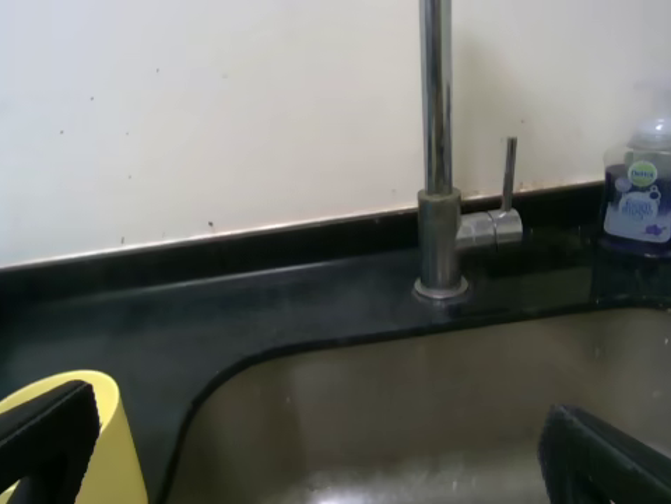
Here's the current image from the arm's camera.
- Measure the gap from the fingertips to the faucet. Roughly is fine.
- 33 centimeters.
